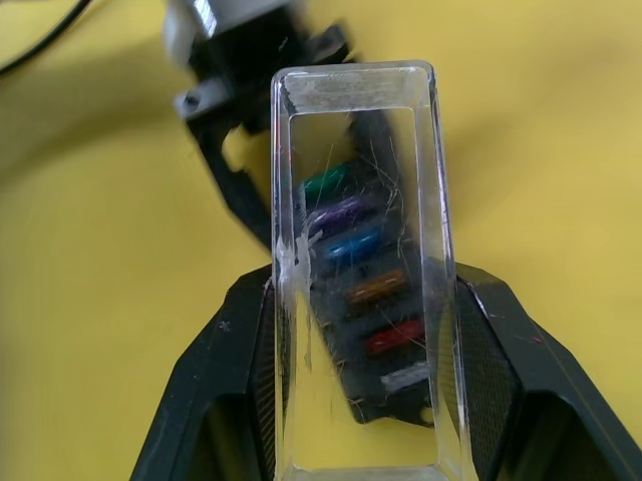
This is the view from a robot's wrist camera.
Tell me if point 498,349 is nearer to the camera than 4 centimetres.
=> no
